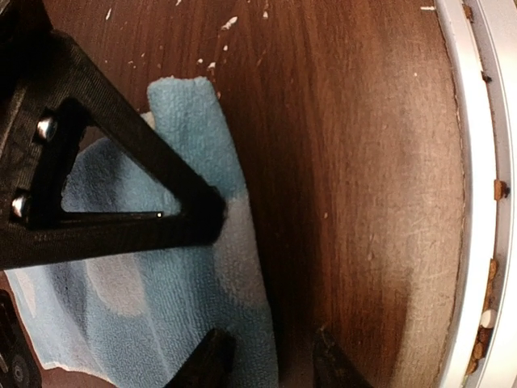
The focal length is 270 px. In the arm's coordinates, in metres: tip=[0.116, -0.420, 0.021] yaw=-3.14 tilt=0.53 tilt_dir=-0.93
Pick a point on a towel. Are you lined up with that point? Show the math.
Towel: at (123, 318)
Spot straight below the gripper: (271, 338)
Error right in the image ≈ -0.079 m
Error up in the image ≈ -0.008 m, after correcting for the viewing angle (in raw pixels, the point is above the landing spot)
Image right, in the arm's axes = (cos(yaw), sin(yaw)) = (cos(-3.14), sin(-3.14)) = (-1.000, -0.002)
Image up, in the arm's axes = (-sin(yaw), cos(yaw)) = (0.002, -1.000)
Move = error right × image right + error up × image up = -0.079 × (-1.000, -0.002) + (-0.008) × (0.002, -1.000) = (0.079, 0.008) m
Goal = tip + move = (0.116, -0.420) + (0.079, 0.008) = (0.195, -0.412) m
Length of the move = √(0.079² + 0.008²) = 0.079 m
Lined up (within 0.02 m)? 0.079 ≥ 0.02, so no
